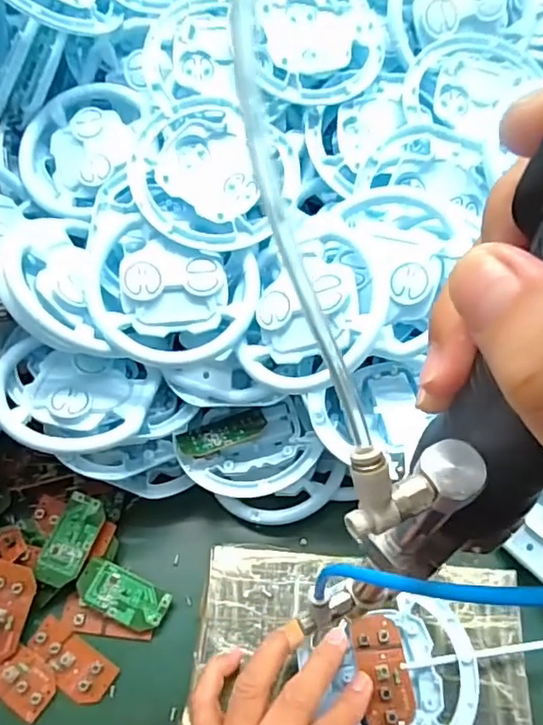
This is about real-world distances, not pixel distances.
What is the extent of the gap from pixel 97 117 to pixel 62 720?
40.2 cm

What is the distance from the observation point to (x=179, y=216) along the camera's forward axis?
1.222 feet

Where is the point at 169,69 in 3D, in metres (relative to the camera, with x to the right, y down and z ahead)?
(-0.069, -0.197, 0.406)

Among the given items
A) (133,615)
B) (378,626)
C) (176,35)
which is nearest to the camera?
(378,626)

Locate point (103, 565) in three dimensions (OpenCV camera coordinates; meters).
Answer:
(-0.112, 0.136, 0.381)

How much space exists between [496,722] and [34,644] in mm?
289

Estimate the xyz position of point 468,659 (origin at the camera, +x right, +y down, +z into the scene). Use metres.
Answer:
(0.114, 0.172, 0.319)

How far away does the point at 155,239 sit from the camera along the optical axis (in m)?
0.37

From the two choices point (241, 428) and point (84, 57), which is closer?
point (241, 428)

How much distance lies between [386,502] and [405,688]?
24.5 cm

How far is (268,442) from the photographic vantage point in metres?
0.40

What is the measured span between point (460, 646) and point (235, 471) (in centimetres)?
17.5

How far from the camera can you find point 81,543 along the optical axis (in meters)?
0.38

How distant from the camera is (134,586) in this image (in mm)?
377

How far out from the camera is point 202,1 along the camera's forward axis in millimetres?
420

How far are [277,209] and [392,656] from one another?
283 mm

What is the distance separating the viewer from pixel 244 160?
0.39 m

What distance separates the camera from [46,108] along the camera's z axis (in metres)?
0.43

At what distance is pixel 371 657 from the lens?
32.5cm

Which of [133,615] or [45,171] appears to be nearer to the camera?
[133,615]

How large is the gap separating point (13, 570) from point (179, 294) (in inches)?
8.21

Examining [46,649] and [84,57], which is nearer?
[46,649]

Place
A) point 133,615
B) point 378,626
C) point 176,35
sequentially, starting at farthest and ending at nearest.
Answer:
point 176,35 → point 133,615 → point 378,626
